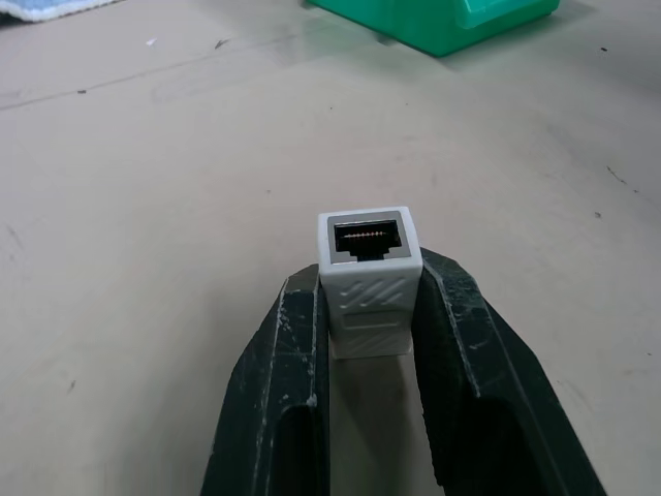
The spot at column 352, row 323 and the spot at column 213, row 245 differ in depth, and the closer of them is the spot at column 352, row 323.
In this photo, of the spot at column 634, row 300 and the white coupler seen at column 366, row 279, the one closer to the camera is the white coupler seen at column 366, row 279.
Looking at the spot at column 429, row 285 and the spot at column 631, row 200, the one further back is the spot at column 631, row 200.
